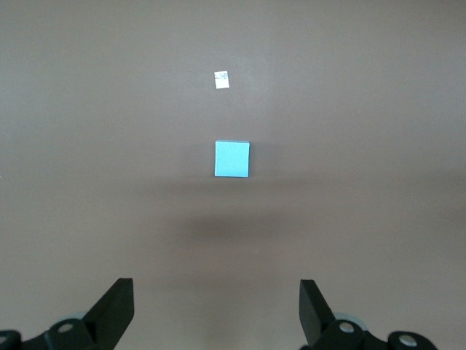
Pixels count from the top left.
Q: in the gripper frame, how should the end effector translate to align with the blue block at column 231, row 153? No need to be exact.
Right 0 in / up 3 in.
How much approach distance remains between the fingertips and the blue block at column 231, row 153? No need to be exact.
About 14 in.
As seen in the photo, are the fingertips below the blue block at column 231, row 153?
Yes.
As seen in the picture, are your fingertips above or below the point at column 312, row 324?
Above.
